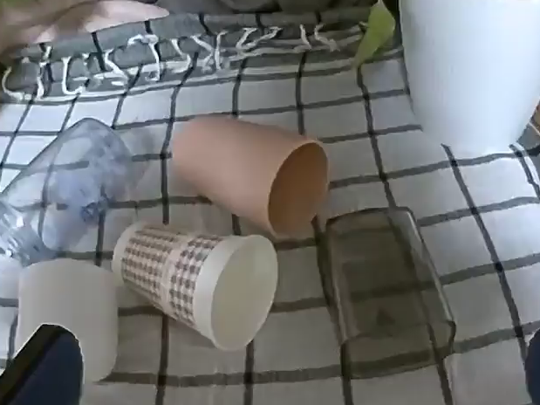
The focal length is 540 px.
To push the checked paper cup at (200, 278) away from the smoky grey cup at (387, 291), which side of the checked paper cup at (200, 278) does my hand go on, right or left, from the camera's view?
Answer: right
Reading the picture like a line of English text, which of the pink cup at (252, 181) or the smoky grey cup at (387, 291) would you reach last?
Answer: the smoky grey cup
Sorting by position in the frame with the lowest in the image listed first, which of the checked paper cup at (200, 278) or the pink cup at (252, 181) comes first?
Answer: the checked paper cup
